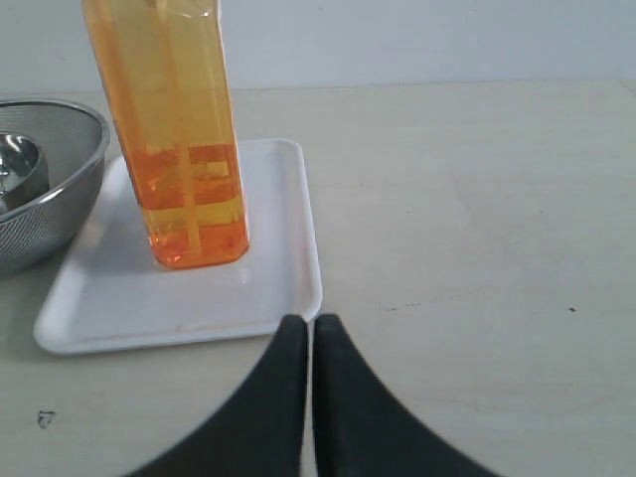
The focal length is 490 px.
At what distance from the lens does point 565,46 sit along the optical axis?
24.39 inches

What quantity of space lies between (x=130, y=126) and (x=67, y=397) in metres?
0.169

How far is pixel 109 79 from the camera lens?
28.6 centimetres

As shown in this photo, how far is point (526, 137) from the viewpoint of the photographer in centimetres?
53.4

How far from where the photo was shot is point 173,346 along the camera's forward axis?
12.88 inches

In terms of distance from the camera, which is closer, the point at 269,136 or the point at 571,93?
the point at 269,136

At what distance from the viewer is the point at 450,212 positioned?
1.418 ft

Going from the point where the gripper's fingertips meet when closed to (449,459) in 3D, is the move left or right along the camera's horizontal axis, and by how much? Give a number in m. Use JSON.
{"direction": "right", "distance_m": 0.018}

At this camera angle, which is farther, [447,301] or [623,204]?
[623,204]

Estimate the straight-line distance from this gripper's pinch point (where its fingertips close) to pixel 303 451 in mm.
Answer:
56

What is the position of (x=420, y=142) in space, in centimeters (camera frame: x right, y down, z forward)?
(11.4, -8.3, 53.6)

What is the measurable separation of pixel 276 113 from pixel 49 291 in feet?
1.106

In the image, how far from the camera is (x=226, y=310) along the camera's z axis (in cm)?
34.9

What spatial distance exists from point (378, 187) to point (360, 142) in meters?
0.092

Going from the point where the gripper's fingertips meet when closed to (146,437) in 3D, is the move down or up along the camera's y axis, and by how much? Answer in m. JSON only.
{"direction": "down", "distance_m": 0.091}

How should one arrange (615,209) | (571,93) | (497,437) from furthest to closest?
1. (571,93)
2. (615,209)
3. (497,437)

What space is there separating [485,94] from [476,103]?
31 millimetres

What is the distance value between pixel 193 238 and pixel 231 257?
35mm

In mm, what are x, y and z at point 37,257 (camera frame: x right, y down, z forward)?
(-215, 31, 380)

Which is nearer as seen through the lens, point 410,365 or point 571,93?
point 410,365

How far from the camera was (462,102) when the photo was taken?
2.001 feet

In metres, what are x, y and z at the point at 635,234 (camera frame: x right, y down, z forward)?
(0.257, 0.013, 0.398)

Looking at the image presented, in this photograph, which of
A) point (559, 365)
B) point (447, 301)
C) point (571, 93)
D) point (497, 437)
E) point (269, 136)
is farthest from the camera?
point (571, 93)

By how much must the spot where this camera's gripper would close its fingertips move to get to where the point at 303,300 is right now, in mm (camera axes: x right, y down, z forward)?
(-9, 27, 231)

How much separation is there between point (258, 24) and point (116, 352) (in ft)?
1.464

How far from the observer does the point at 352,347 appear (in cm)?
9.6

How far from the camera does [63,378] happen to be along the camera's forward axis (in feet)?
1.020
